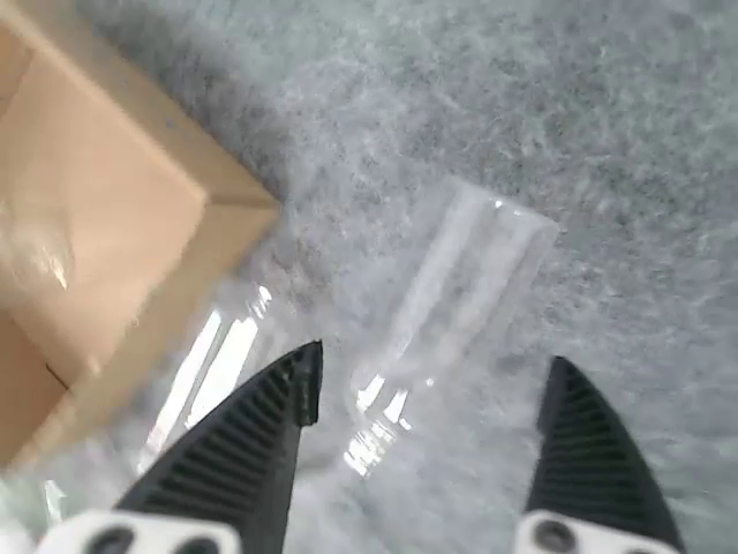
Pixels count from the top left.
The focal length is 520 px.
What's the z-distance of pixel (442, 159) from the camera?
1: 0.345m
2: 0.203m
2

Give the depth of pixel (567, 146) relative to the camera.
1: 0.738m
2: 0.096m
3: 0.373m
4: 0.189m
4

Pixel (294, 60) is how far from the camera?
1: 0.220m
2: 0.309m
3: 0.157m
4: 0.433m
1

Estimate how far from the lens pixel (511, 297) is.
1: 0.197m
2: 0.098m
1

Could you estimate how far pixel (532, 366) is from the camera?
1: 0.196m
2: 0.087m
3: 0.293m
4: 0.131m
1

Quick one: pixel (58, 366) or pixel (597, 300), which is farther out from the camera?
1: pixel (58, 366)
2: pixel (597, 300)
1

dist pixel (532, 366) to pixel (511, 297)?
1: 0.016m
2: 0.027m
2

